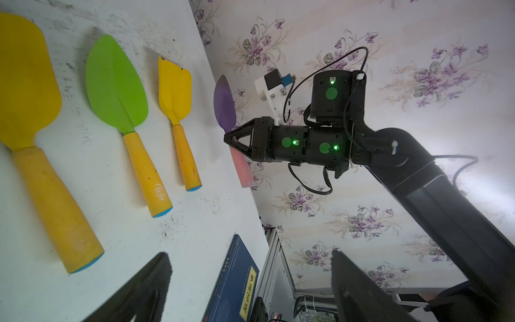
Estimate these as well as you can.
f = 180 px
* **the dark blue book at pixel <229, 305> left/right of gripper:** Left
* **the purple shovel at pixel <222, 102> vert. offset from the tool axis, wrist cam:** Up 0.7 in
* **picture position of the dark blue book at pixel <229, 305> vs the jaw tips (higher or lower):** Lower
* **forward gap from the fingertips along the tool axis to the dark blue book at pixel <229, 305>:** 4.9 in
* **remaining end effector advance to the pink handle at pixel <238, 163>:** 9.6 in
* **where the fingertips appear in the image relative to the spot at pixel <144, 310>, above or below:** Above
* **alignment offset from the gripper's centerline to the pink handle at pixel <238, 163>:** Left 1.2 in, down 3.0 in
